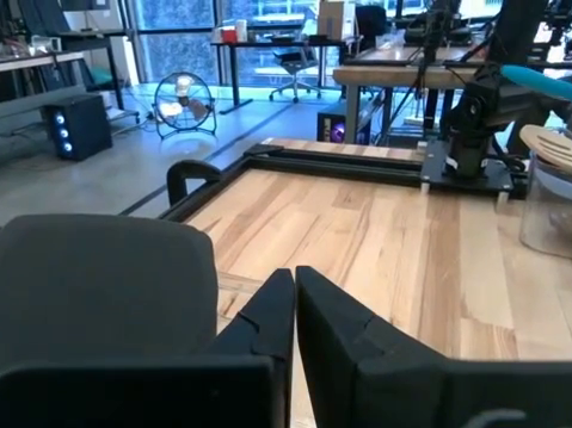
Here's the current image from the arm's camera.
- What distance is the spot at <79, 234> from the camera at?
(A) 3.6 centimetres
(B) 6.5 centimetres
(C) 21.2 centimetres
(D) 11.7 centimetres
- (C) 21.2 centimetres
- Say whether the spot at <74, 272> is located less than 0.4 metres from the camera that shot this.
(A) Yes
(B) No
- (A) Yes
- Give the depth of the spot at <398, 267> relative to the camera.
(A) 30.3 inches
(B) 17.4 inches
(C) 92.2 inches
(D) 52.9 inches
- (B) 17.4 inches
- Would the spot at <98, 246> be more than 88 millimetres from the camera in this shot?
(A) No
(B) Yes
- (B) Yes
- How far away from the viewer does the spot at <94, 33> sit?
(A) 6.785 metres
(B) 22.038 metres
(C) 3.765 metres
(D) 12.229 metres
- (C) 3.765 metres
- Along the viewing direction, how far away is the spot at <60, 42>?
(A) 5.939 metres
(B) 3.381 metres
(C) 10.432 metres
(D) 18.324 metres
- (B) 3.381 metres
